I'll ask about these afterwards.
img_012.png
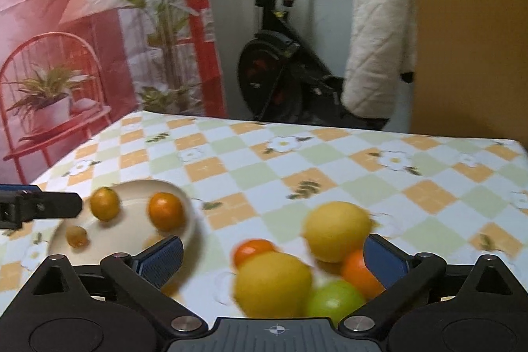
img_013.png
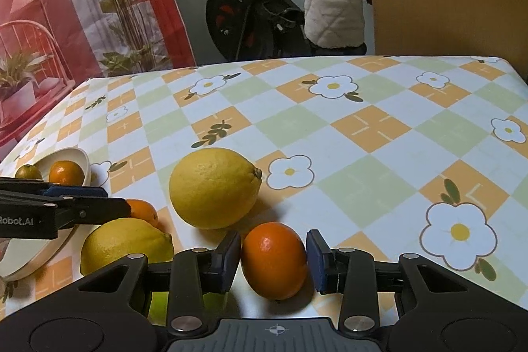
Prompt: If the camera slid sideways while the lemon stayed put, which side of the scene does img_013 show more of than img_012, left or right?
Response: right

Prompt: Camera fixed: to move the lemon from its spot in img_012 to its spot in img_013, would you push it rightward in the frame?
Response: no

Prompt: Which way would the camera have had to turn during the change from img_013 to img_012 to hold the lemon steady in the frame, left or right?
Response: right

